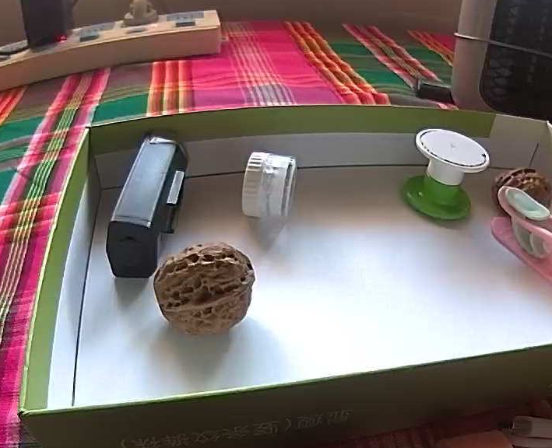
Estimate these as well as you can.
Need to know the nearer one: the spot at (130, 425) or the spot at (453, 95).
the spot at (130, 425)

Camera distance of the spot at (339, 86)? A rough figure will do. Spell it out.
thirty-four centimetres

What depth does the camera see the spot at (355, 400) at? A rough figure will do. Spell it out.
eleven centimetres

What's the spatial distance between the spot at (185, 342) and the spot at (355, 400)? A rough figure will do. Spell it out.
seven centimetres

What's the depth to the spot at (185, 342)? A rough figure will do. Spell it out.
fifteen centimetres

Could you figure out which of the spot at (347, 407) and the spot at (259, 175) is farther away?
the spot at (259, 175)

